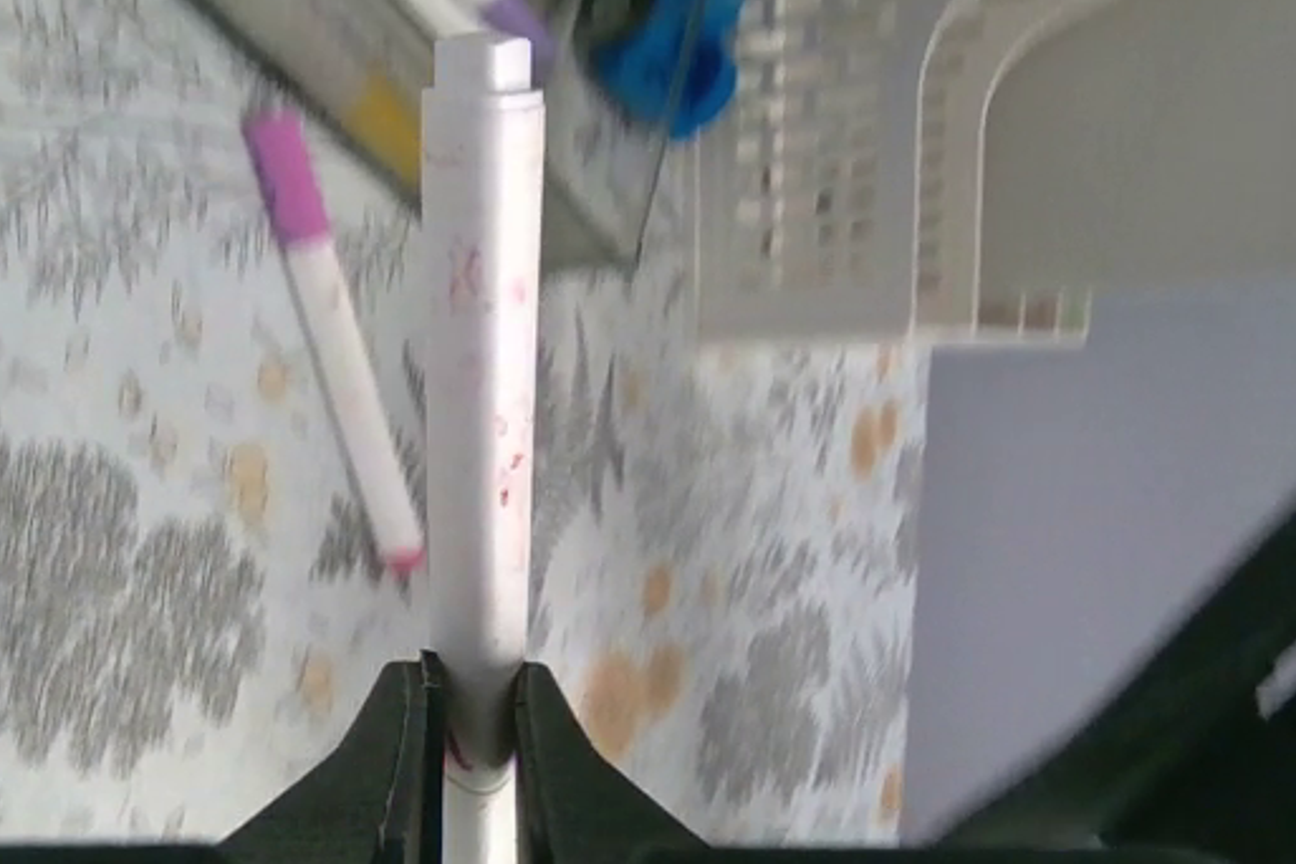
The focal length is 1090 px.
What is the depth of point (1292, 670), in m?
0.240
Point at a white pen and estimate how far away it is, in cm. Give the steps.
Pixel: (276, 127)
Endpoints: (268, 113), (406, 575)
Size in pixels = √((406 − 268)² + (575 − 113)²) = 482 px
Real size ≈ 12.5 cm
Distance = focal length × real size ÷ size in pixels = 1090 × 12.5 ÷ 482 = 28.3 cm
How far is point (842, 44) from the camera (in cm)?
38.5
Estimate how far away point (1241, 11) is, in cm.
38.8
